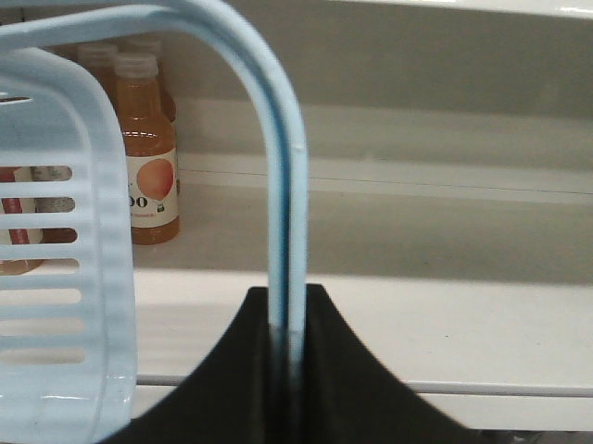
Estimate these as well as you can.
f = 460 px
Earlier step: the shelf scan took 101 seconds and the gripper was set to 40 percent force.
Q: Can you tell if the spot at pixel 94,334 is closer to the camera than the spot at pixel 311,253?
A: yes
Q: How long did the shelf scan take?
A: The shelf scan took 101 seconds.
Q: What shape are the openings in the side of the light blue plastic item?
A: Long, narrow slots
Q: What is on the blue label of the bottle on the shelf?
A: The label is cream, not blue; it has a red fruit.
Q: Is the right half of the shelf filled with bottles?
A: No, it's empty.
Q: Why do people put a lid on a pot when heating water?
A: A lid keeps the heat in, so the water boils sooner.
Q: Which object lies further away from the lens, the spot at pixel 455,315 or the basket at 64,309?
A: the spot at pixel 455,315
